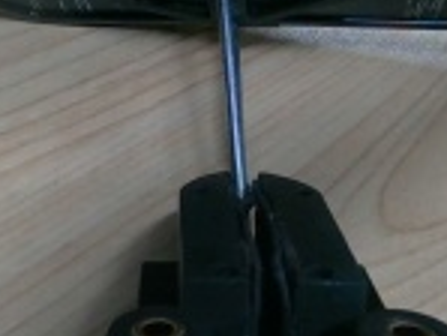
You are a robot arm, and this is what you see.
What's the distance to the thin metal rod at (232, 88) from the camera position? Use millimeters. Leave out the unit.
101

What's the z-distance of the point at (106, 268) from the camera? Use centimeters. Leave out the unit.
11.1

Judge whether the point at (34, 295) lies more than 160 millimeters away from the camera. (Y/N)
N

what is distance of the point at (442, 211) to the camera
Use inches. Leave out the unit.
4.9

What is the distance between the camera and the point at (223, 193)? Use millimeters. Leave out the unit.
92

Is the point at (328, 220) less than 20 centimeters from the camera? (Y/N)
Y

